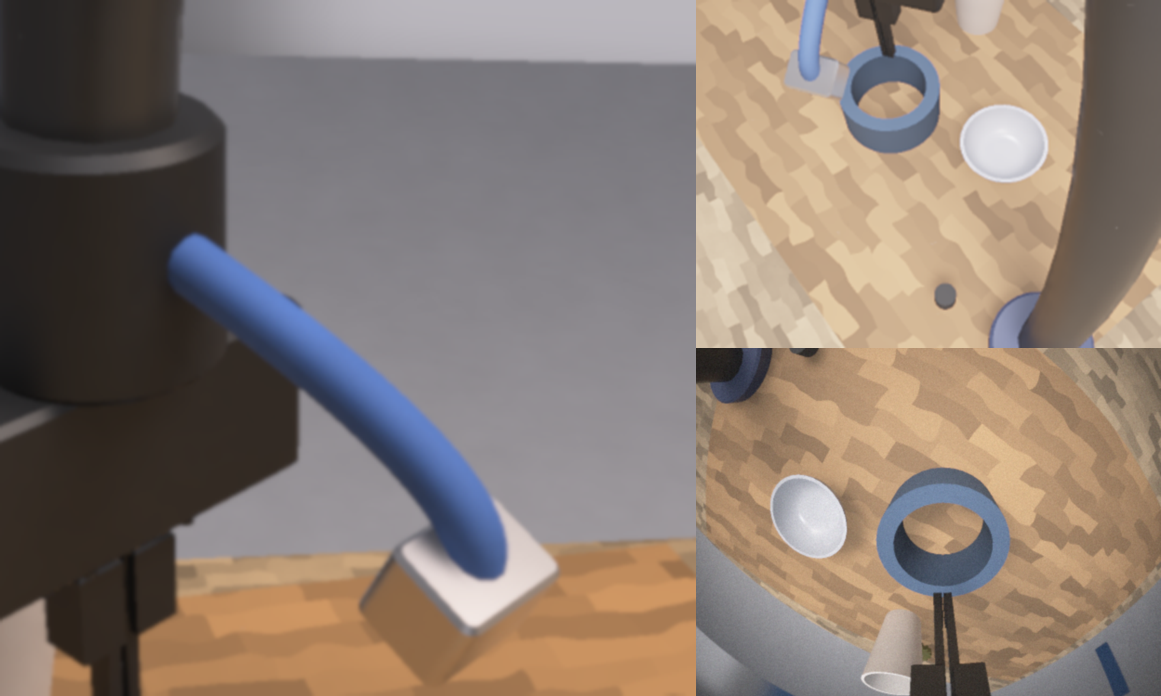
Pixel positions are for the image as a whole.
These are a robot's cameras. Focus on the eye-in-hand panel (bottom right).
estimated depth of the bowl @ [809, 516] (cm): 21
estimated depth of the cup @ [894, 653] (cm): 20
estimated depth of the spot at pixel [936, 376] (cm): 15
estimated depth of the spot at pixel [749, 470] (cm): 20
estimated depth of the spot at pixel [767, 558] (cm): 25
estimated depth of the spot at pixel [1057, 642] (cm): 30
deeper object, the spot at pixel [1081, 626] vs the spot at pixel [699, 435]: spot at pixel [1081, 626]
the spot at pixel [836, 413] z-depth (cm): 17
